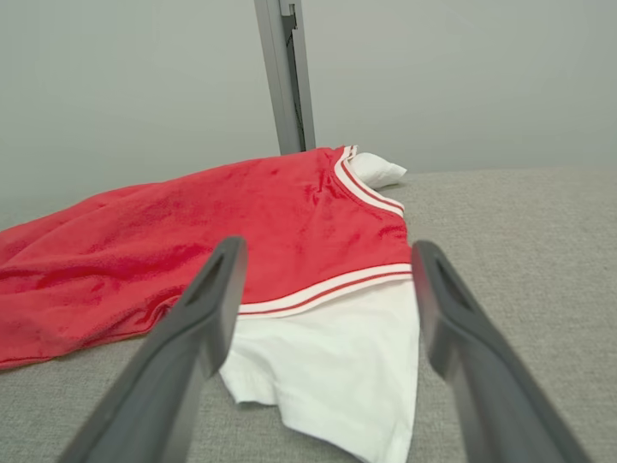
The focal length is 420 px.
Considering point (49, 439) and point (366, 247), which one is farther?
point (366, 247)

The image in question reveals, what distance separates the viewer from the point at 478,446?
6.5cm

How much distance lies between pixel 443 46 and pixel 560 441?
62.9 cm

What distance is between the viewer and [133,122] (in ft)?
2.373

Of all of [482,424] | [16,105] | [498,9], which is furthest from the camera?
[16,105]

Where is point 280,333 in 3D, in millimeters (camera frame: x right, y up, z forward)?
(-15, -55, 230)

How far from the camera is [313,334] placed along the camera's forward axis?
0.230 meters

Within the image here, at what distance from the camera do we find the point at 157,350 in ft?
0.243

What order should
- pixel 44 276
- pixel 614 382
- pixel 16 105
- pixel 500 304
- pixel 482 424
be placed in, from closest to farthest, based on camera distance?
1. pixel 482 424
2. pixel 614 382
3. pixel 500 304
4. pixel 44 276
5. pixel 16 105

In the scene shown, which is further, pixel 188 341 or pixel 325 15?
pixel 325 15

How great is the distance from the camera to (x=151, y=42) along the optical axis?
0.646 m

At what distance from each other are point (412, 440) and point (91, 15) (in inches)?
28.17

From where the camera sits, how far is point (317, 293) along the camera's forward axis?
26.3cm

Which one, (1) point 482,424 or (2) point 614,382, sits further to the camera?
(2) point 614,382

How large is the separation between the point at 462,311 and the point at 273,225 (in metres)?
0.262

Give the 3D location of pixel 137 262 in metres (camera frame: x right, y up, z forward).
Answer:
(-0.118, -0.021, 0.298)

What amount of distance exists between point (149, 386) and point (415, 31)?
62.8 centimetres

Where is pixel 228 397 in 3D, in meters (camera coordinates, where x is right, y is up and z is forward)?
(-0.041, -0.086, 0.221)

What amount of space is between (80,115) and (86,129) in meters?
0.024

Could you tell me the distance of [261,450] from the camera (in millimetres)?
197

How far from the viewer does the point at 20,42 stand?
672mm

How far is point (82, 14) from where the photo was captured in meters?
0.636
